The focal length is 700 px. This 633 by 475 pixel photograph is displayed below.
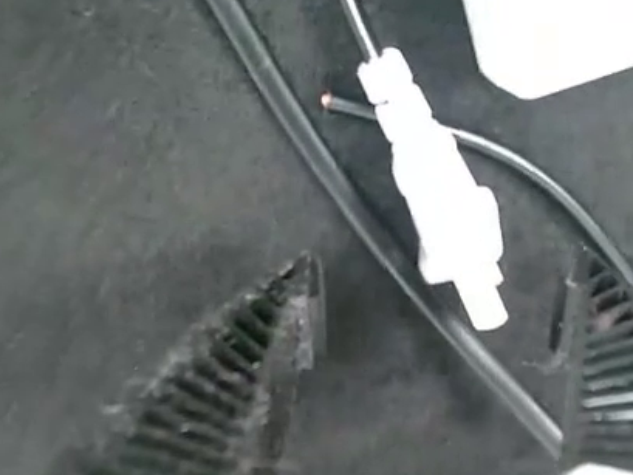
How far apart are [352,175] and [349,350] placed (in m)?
0.04

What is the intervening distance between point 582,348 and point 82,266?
93 millimetres

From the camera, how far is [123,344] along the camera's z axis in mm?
151

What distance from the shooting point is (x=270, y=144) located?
0.432 feet

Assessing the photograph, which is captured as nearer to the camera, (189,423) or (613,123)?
(189,423)

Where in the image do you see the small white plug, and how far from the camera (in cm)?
(437, 198), 12.4 cm

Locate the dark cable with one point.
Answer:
(285, 116)

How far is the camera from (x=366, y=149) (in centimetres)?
13.4

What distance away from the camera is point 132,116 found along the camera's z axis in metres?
0.13

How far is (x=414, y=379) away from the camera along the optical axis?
6.42 inches

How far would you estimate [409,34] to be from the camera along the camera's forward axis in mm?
123

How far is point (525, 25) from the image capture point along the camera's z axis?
0.10 metres

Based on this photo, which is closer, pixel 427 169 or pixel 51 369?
pixel 427 169

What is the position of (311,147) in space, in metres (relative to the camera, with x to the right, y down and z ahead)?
(-0.001, -0.017, 0.132)

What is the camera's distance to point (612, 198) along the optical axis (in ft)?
0.47

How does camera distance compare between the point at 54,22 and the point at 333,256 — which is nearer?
the point at 54,22

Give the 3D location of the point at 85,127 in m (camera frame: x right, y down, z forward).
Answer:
(-0.041, -0.020, 0.127)

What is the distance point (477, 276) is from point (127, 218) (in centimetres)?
6.7
